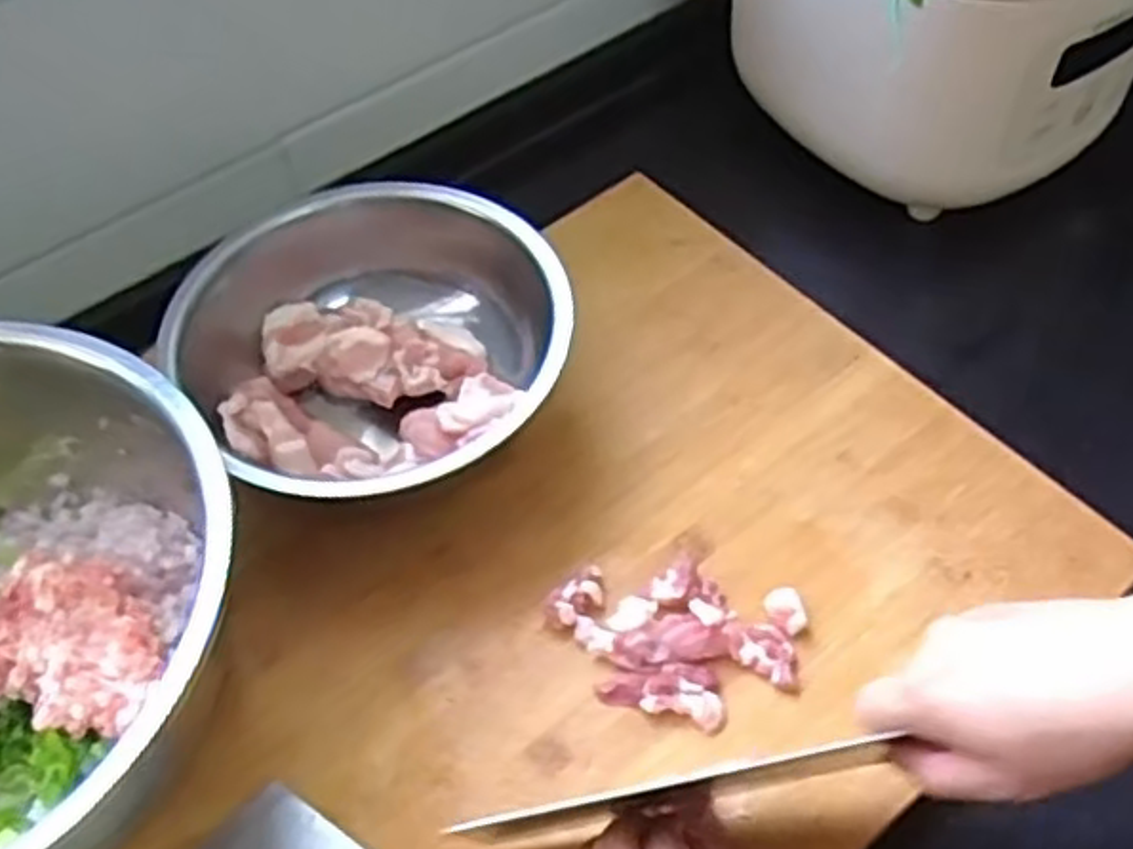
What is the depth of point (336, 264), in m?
0.55
